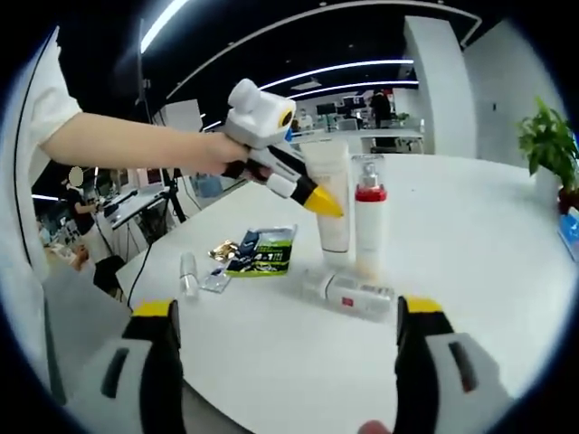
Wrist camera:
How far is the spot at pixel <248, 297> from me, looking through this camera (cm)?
26.1 centimetres
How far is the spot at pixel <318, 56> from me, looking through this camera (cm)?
311.4 centimetres
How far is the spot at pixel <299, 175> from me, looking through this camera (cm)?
22.0 centimetres
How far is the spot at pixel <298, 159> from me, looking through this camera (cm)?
24.3 centimetres
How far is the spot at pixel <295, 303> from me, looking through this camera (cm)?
23.6 centimetres
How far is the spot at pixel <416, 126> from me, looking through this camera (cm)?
320.6 centimetres
